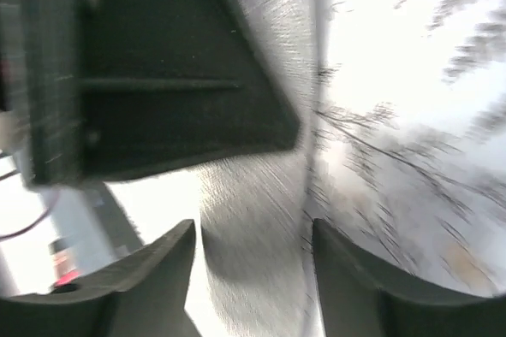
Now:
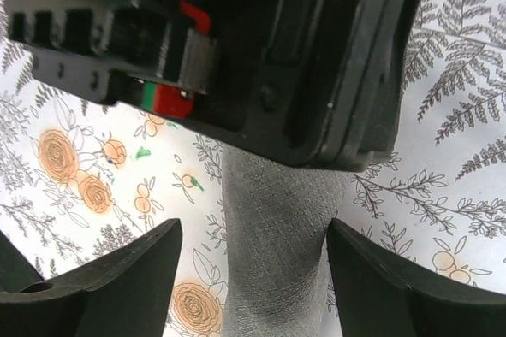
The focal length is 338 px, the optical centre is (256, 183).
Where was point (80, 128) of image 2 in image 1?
hidden
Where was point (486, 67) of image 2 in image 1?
out of view
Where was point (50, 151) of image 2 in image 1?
hidden
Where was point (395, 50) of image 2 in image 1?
moved
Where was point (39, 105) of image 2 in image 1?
hidden
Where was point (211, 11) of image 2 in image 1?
moved
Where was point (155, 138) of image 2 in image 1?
hidden
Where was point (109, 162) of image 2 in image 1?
hidden
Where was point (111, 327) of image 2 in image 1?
on the gripper
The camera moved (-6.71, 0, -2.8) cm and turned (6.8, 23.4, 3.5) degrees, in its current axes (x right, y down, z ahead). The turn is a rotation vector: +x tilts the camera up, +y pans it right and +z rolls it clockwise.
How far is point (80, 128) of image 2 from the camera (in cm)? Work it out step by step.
Same point in image 1: hidden, so can't triangulate
Depth ≈ 22.6 cm
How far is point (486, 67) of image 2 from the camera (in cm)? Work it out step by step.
Same point in image 1: out of view, so can't triangulate
Depth ≈ 13.0 cm
